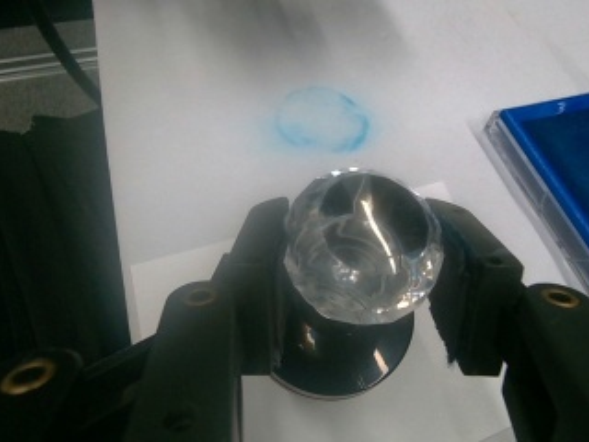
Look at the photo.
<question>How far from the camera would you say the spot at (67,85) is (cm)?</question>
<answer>Roughly 110.4 centimeters.</answer>
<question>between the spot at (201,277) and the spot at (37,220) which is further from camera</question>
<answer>The spot at (37,220) is further.</answer>
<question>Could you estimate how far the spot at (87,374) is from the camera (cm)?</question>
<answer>I'd say 6.5 centimeters.</answer>
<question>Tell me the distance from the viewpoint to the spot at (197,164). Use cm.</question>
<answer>It's about 19.4 centimeters away.</answer>
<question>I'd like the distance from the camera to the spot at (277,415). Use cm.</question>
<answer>It's about 14.3 centimeters away.</answer>
